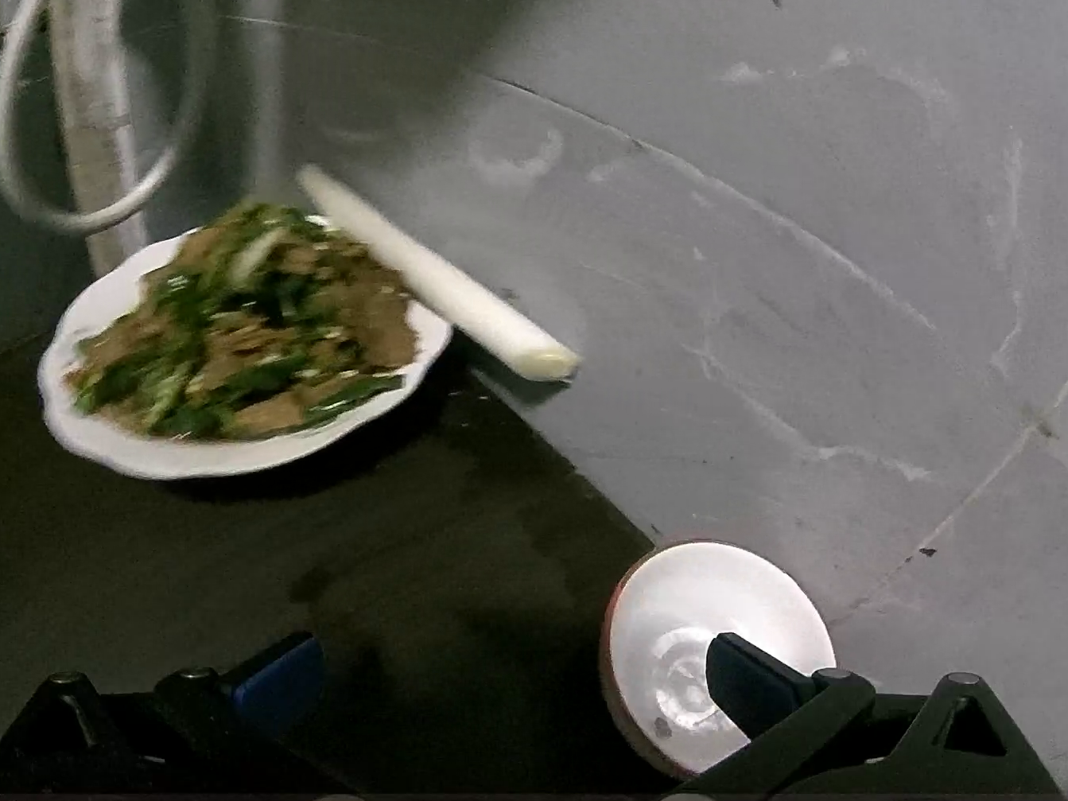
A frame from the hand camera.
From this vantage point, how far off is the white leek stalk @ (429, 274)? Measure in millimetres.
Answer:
252
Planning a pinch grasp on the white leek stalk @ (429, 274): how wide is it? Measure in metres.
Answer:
0.022
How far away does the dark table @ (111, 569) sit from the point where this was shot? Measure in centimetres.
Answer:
19.7
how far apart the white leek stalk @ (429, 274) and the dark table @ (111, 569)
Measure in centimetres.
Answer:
18.7
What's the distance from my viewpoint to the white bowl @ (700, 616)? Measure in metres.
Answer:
0.192
